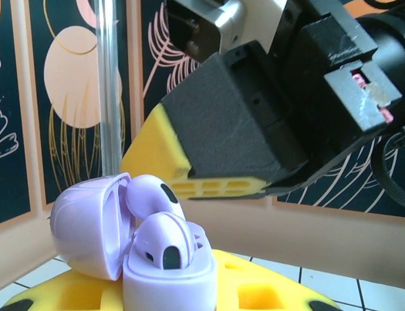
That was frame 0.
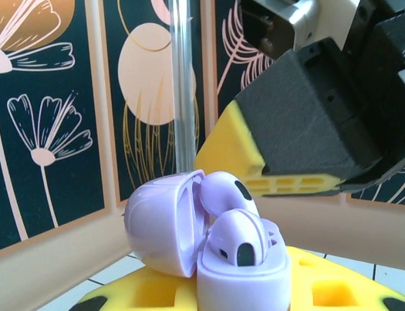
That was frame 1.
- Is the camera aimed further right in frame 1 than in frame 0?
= no
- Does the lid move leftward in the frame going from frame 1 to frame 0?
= yes
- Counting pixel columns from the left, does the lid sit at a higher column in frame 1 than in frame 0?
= yes
